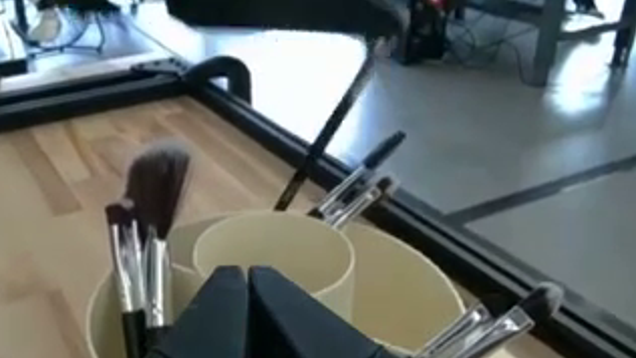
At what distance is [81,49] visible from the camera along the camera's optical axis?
140.65 inches

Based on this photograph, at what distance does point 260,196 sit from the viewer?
1.747 ft

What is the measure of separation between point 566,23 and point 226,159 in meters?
3.281

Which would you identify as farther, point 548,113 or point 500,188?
point 548,113

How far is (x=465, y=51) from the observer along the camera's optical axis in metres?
3.735

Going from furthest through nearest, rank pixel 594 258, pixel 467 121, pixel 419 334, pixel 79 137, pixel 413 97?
pixel 413 97, pixel 467 121, pixel 594 258, pixel 79 137, pixel 419 334

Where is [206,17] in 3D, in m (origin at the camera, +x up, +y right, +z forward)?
(0.064, -0.044, 0.255)

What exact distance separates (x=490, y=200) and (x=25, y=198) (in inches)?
77.91

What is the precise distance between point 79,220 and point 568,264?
1763 millimetres

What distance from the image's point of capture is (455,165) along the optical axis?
253.7 cm

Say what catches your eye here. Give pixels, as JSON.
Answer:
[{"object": "thin dark brush", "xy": [316, 153]}, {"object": "fluffy-headed brush", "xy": [153, 192]}]

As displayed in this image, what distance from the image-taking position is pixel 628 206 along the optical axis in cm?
232.0

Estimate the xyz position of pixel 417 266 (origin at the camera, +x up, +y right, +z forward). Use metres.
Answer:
(-0.038, 0.041, 0.296)

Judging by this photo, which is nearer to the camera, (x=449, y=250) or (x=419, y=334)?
(x=419, y=334)

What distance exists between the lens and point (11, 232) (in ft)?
1.531

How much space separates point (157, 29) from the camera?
12.789 ft

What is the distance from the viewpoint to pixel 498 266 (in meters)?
0.434

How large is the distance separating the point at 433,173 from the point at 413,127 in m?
0.425
